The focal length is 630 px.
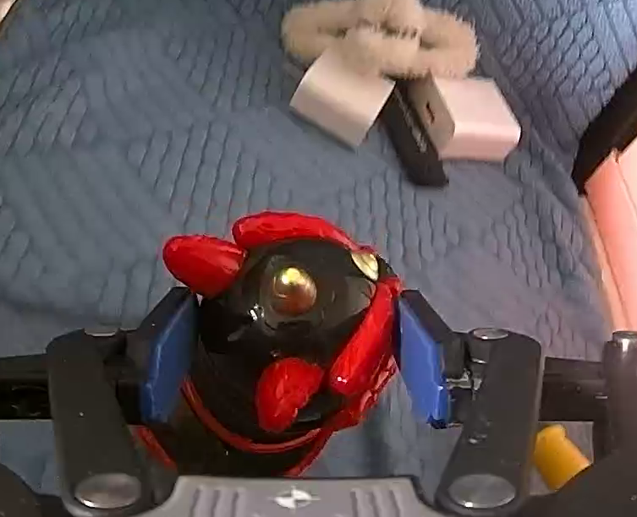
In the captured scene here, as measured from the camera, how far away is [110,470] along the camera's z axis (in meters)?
0.07

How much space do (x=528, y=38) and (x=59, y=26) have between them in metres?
0.26

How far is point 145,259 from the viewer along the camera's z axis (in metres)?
0.24

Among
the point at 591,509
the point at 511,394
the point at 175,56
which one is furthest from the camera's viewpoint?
the point at 175,56

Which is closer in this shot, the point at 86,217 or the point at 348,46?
the point at 86,217

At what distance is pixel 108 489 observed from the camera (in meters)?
0.07

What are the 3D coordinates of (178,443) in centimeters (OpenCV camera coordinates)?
(-3.5, 4.8, 15.6)

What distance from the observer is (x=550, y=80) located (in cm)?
36.4

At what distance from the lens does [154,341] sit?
0.11 meters

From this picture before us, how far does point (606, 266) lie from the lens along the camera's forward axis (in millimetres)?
362

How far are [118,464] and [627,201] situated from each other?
363 millimetres

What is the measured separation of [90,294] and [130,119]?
0.09 metres

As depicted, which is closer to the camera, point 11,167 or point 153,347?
point 153,347

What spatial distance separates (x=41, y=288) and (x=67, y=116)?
86mm

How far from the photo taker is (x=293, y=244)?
0.461 feet

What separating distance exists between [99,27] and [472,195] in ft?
0.71

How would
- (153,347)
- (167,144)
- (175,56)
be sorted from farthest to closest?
(175,56)
(167,144)
(153,347)

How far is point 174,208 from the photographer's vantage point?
0.860ft

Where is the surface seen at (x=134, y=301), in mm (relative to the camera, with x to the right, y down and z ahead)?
(-69, 17, 233)

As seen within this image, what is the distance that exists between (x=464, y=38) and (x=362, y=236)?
137mm

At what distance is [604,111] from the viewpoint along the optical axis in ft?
1.22

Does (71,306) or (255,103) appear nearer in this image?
(71,306)

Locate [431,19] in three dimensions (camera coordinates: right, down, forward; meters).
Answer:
(0.063, -0.131, 0.331)
